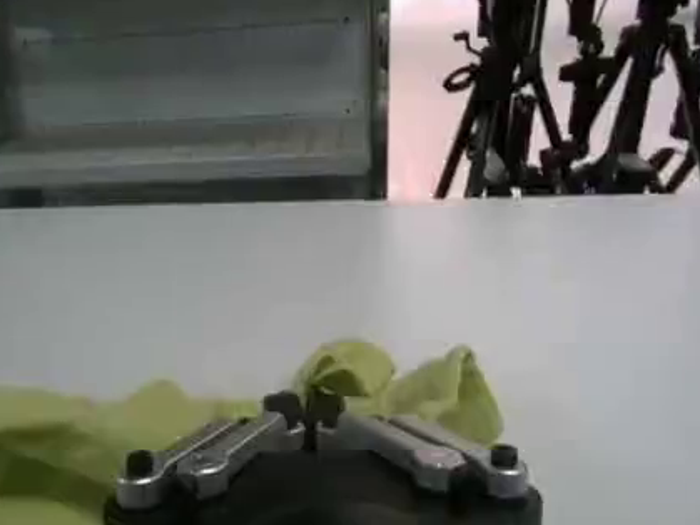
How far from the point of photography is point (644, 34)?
1085 millimetres

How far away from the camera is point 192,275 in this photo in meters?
0.432

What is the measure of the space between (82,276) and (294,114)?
0.977 metres

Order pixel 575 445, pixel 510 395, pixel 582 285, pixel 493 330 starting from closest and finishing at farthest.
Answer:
pixel 575 445 → pixel 510 395 → pixel 493 330 → pixel 582 285

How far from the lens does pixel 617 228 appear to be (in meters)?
0.503

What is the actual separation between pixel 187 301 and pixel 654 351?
0.297 meters

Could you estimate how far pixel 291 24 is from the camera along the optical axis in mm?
1264

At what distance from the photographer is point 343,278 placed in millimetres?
423

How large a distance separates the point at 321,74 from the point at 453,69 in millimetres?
304

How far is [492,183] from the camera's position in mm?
1088

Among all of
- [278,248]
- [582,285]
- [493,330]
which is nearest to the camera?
[493,330]

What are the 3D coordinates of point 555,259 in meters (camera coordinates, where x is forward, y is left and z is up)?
(0.444, -0.156, 0.001)

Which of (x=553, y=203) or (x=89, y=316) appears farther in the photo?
(x=553, y=203)

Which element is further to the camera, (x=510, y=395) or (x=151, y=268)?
(x=151, y=268)

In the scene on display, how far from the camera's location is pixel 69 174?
1043 millimetres

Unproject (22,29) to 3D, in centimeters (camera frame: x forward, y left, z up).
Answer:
(127.4, 79.0, 56.3)

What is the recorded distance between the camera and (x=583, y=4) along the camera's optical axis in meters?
1.029

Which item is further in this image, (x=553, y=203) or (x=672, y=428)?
(x=553, y=203)

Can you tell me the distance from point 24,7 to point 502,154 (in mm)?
1145

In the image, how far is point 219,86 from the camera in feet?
4.324

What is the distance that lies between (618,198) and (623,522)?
1.365ft

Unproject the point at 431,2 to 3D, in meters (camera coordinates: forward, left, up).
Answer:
(1.303, -0.181, 0.587)

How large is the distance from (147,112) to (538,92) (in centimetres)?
89.3
